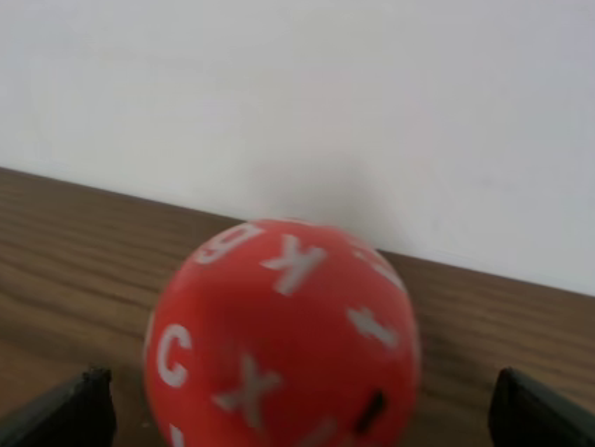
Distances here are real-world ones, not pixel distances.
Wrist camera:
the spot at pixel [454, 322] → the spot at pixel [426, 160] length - 6 centimetres.
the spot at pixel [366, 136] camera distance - 15 centimetres.
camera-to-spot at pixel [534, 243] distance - 16 centimetres.
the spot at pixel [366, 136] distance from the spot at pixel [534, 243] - 7 centimetres.
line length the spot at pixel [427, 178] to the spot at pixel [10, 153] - 19 centimetres.
